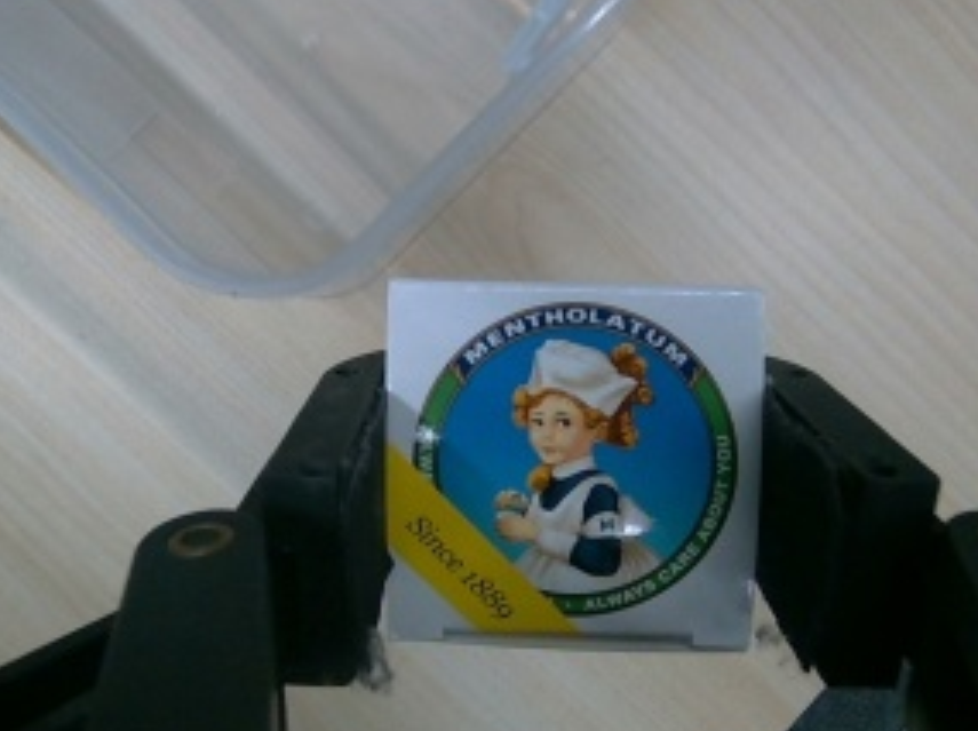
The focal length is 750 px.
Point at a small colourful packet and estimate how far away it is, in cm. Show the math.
Location: (574, 420)
Opposite edges: (567, 639), (578, 286)
Span in pixels = √((578 - 567)² + (639 - 286)²) = 353 px
Physical span ≈ 4.2 cm
Distance from the camera = focal length × physical span / span in pixels = 750 × 4.2 / 353 = 8.9 cm
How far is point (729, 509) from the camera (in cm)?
8.9
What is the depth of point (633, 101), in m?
0.27
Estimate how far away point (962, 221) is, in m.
0.29
